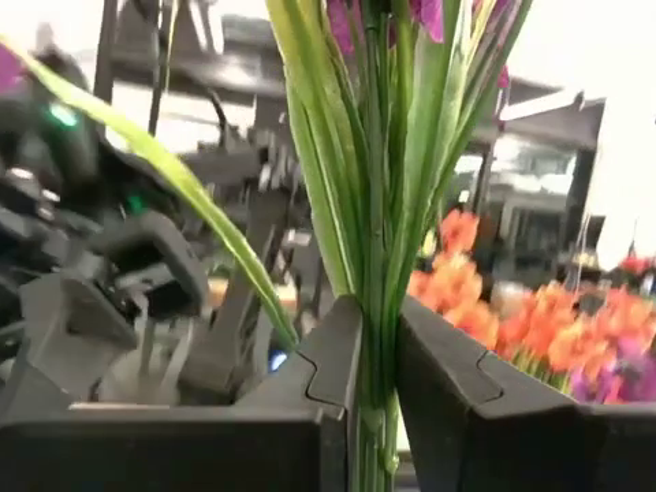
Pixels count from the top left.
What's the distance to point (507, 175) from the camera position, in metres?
4.02 meters
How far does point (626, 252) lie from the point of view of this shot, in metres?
3.56 meters
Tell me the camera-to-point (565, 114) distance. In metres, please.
3.88 meters
